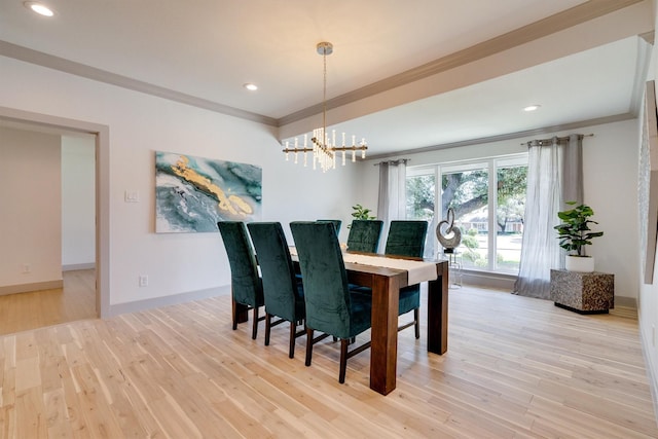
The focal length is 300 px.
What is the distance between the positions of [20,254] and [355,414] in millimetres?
5454

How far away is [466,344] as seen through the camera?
106 inches

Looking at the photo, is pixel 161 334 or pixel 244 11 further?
pixel 161 334

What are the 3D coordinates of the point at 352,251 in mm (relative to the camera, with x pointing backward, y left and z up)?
(-3377, -260, -358)

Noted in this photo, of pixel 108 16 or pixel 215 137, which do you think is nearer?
pixel 108 16

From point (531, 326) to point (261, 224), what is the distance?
296cm

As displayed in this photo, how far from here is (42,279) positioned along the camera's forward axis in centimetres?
459

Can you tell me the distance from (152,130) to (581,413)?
4.65 meters

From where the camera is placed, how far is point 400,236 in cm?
324

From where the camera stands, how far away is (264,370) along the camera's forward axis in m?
2.23

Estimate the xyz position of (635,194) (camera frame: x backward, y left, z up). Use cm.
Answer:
(-380, -388, 31)

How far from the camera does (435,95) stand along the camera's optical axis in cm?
312

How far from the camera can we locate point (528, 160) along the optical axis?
4.50 meters

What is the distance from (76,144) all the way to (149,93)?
3234 millimetres

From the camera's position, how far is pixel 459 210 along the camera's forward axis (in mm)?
5469

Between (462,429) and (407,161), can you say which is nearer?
(462,429)

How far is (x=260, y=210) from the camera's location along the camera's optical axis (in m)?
4.68

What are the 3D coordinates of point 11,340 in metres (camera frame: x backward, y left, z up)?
(-2.69, 2.84, -1.09)

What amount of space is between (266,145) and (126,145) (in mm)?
1912

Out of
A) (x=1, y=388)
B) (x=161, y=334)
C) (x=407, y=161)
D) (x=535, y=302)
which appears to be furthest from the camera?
(x=407, y=161)

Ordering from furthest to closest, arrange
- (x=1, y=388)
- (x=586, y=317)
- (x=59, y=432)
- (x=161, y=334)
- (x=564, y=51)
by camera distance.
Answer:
(x=586, y=317) > (x=161, y=334) > (x=564, y=51) > (x=1, y=388) > (x=59, y=432)

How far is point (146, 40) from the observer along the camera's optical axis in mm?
2711

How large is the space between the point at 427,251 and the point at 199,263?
4.10 m
